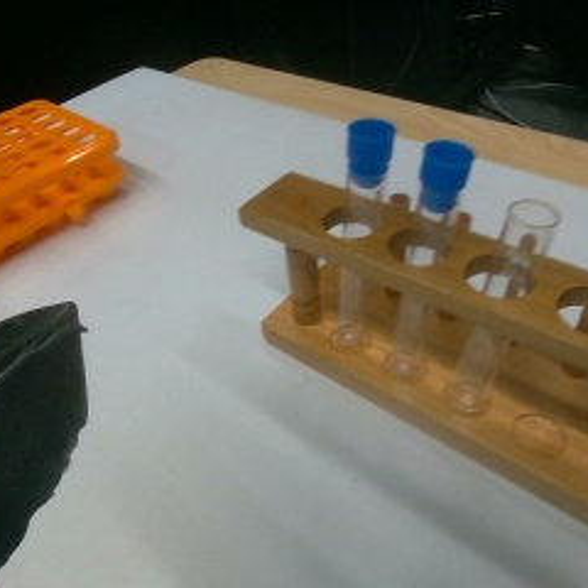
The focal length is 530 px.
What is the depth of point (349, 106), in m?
0.517
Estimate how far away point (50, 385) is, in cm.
7.4
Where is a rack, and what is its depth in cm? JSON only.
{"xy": [535, 439], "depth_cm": 20.9}
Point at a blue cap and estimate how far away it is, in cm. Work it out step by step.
Position in the image: (449, 158)
Edge pixels: (438, 213), (451, 140)
Apparent span = √((451 − 438)² + (213 − 140)²) = 74 px
Physical span ≈ 2.3 cm
Distance = focal length × physical span / apparent span = 530 × 2.3 / 74 = 16.5 cm
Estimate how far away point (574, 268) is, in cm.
17.4
